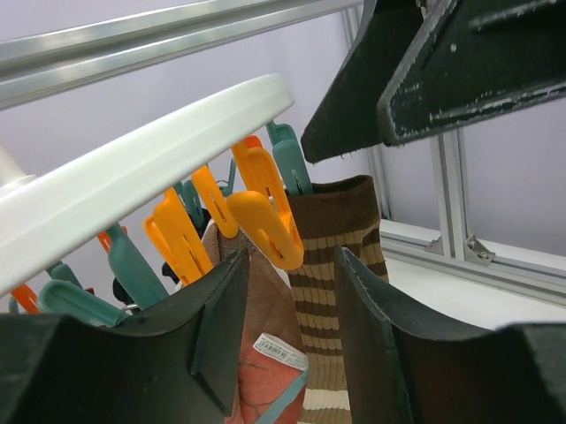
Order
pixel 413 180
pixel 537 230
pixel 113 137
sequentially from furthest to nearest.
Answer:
pixel 413 180, pixel 537 230, pixel 113 137

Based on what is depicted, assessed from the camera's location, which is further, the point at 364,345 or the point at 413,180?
the point at 413,180

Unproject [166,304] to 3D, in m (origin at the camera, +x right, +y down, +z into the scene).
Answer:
(-0.031, 0.023, 0.087)

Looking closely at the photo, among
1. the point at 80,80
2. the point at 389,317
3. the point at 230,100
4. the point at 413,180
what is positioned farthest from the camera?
the point at 413,180

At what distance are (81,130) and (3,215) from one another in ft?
1.678

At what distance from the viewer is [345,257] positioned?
0.421 ft

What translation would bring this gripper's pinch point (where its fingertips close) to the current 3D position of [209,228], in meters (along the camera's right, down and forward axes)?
(-0.062, -0.007, 0.123)

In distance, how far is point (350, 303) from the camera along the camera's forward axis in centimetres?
10.7

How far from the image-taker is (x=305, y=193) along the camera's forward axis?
185 millimetres

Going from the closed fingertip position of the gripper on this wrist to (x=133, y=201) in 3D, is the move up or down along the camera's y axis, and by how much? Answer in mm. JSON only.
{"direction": "up", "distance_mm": 22}

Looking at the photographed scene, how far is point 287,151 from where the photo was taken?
0.176 m

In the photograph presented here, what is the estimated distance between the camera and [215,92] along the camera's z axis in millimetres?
626

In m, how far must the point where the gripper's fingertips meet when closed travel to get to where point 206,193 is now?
0.134

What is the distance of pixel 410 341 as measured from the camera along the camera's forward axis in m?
0.053

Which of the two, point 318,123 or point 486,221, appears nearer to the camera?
point 318,123

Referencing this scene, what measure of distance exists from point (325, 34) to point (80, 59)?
0.666 meters

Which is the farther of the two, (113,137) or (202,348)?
(113,137)

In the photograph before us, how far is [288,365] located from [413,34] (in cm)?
25.9

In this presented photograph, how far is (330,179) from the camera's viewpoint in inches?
33.36

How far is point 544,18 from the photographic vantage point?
3.63 inches

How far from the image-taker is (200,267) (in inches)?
6.97

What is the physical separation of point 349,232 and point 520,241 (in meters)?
0.709

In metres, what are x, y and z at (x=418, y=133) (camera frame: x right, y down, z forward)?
(0.034, -0.020, 0.089)

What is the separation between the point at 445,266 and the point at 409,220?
0.907 feet

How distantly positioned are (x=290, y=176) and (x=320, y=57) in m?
0.677

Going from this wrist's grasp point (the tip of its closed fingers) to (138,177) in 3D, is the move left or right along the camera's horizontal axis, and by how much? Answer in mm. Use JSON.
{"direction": "left", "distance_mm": 39}

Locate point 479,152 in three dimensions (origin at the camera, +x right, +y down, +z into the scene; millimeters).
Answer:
(399, -125, 710)
